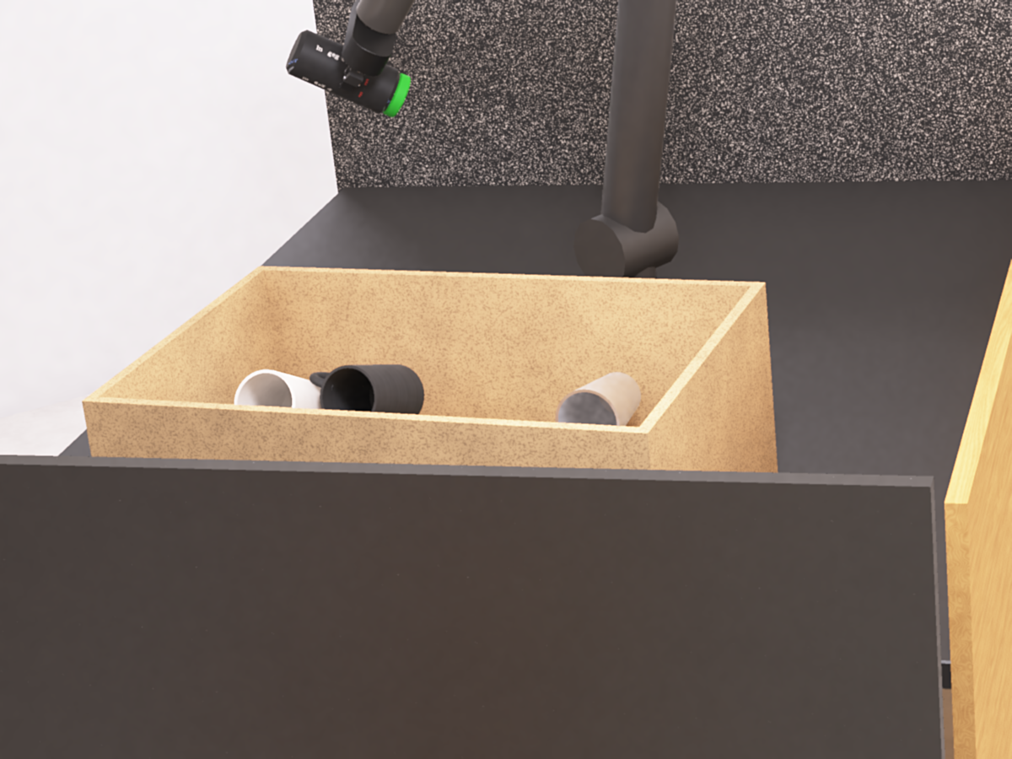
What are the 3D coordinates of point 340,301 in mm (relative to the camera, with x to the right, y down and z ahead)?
(-187, -88, 2776)

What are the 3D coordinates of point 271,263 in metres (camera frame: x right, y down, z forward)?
(-0.336, -0.166, 3.516)

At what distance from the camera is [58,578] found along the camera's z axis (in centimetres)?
219.2

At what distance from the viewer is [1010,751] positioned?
8.484 ft

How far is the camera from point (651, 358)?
266.0 cm

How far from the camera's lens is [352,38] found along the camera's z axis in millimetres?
3047

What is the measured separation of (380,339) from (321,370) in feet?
0.30

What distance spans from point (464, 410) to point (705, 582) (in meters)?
0.80

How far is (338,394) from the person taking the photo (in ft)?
8.64

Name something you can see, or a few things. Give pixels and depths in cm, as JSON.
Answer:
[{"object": "cup", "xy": [601, 401], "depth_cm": 265.5}, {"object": "mug", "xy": [370, 389], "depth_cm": 269.8}]

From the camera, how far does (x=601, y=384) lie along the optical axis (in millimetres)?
2575

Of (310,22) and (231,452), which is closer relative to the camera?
(231,452)

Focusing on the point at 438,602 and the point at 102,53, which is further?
the point at 102,53

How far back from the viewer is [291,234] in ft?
17.27

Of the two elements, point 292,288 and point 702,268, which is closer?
point 292,288

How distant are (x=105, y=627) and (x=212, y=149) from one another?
3023 mm

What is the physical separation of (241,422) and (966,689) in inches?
29.13

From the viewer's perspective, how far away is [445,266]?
3.42 metres
